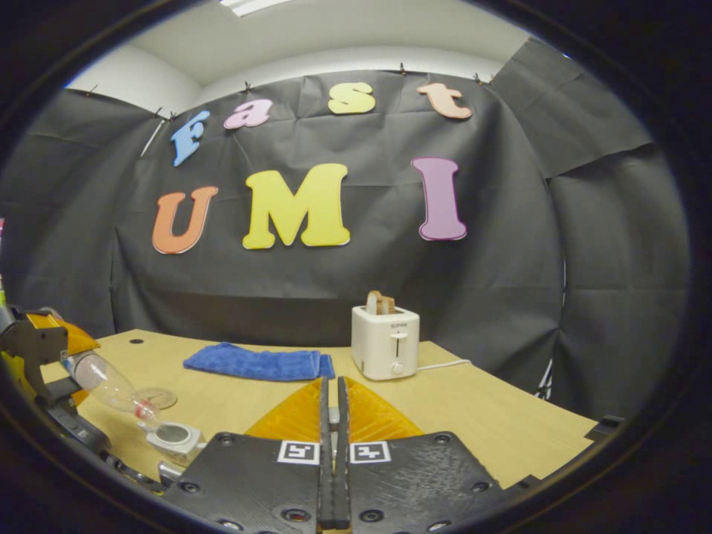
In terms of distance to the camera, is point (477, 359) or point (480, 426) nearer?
point (480, 426)

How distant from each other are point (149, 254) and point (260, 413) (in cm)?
90.7

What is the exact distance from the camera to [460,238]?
0.735 metres

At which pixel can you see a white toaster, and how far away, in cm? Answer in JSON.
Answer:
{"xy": [385, 343], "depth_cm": 48.4}

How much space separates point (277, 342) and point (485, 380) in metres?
0.664

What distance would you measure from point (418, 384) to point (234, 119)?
1.317 metres

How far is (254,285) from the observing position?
0.762 m

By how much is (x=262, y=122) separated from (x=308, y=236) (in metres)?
0.647

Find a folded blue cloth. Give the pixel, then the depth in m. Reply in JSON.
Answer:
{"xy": [255, 363], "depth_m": 0.531}

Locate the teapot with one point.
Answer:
(173, 437)

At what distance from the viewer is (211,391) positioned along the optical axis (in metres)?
0.372

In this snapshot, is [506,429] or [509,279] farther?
[509,279]

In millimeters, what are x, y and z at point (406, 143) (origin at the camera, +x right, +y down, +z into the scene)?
(194, -509, 774)

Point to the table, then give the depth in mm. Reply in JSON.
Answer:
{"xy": [489, 423], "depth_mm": 271}

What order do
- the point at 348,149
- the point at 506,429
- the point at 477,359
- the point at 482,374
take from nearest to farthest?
the point at 506,429
the point at 482,374
the point at 477,359
the point at 348,149

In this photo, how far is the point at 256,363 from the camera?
53.2 centimetres

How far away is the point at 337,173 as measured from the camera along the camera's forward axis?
2.570 feet

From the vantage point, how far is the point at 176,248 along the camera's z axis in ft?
2.519

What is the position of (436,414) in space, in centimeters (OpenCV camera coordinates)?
(14.8, 27.8, 33.1)

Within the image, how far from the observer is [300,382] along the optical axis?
18.77 inches

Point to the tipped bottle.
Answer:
(113,386)

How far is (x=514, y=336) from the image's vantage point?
0.679 m
